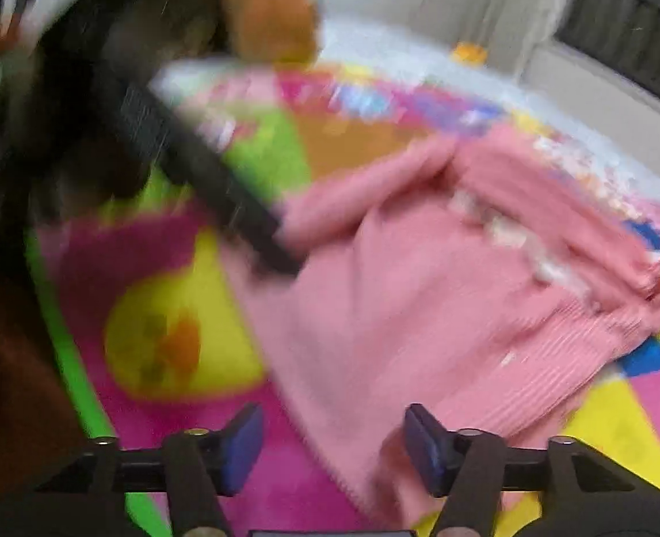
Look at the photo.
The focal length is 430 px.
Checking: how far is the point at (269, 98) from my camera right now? approx. 0.492 m
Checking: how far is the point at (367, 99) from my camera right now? approx. 0.575 m
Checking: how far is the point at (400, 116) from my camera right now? approx. 0.545 m
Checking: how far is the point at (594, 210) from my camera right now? approx. 0.356 m
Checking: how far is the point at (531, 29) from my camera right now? approx. 1.956 m
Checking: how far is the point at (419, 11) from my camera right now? approx. 2.029 m
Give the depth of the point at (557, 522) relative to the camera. approx. 0.049 m
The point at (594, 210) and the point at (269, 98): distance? approx. 0.385 m
